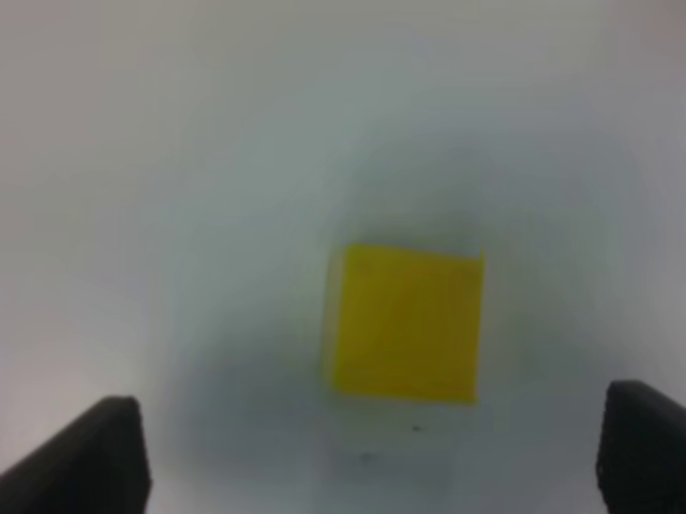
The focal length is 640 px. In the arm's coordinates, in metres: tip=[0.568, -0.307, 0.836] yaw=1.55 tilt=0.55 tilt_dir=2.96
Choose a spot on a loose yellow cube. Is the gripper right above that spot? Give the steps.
Loose yellow cube: pixel (405, 321)
Where the gripper would land: (329, 398)
Offset right in the image ~ 0.017 m
Offset up in the image ~ 0.021 m
Image right, in the arm's axes = (cos(yaw), sin(yaw)) = (cos(1.55), sin(1.55)) = (0.021, 1.000)
Image up, in the arm's axes = (-sin(yaw), cos(yaw)) = (-1.000, 0.021)
Move = offset right * image right + offset up * image up = 0.017 * (0.021, 1.000) + 0.021 * (-1.000, 0.021) = (-0.021, 0.017) m
New position = tip + move = (0.568, -0.307) + (-0.021, 0.017) = (0.547, -0.290) m
Length of the move = sqrt((-0.021)**2 + 0.017**2) = 0.027 m
Lined up (within 0.02 m)? 0.027 >= 0.02, so no
